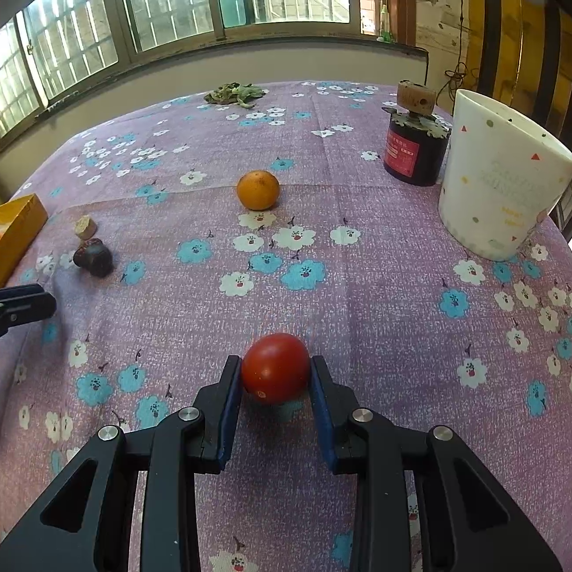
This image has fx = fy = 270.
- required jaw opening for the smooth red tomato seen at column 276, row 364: 0.028 m
